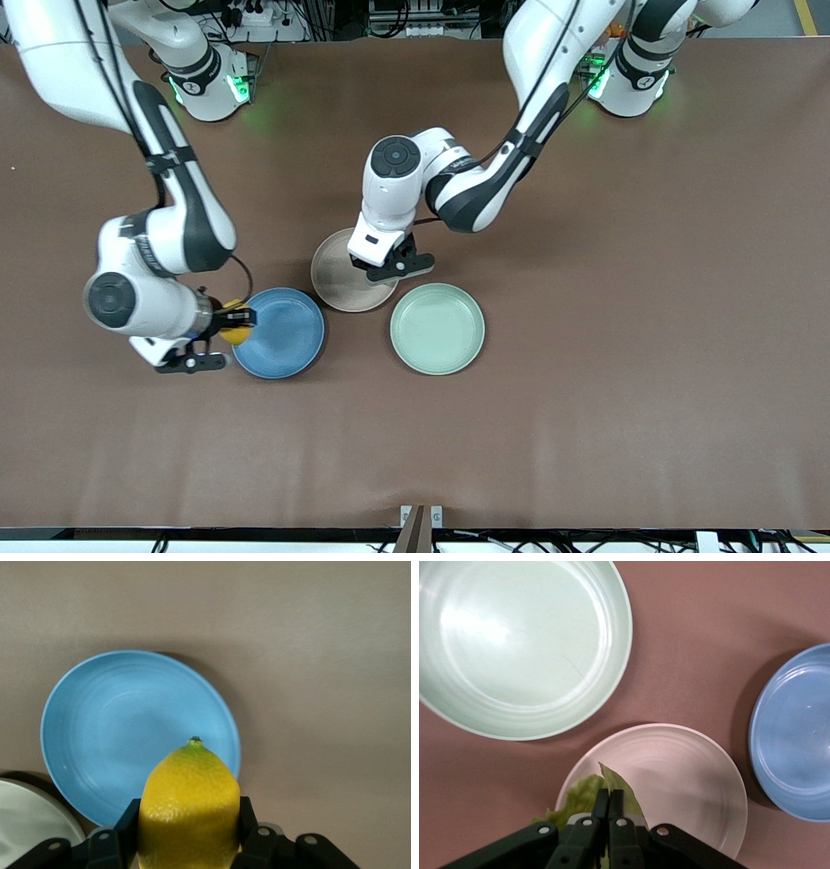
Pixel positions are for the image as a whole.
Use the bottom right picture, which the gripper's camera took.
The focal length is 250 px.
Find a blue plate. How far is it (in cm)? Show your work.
Position in the image: (798, 734)
Edge pixels: (789, 660), (789, 813)
Size in pixels = 813 - 660 = 153 px
Actual size ~ 16.2 cm
Depth = focal length * actual size / size in pixels = 250 * 16.2 / 153 = 26.5 cm
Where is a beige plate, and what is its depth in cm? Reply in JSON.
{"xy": [689, 778], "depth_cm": 26.6}
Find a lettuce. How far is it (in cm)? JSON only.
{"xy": [587, 793], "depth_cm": 16.0}
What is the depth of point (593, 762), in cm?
23.8
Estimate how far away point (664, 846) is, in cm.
10.3
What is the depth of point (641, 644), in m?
0.25
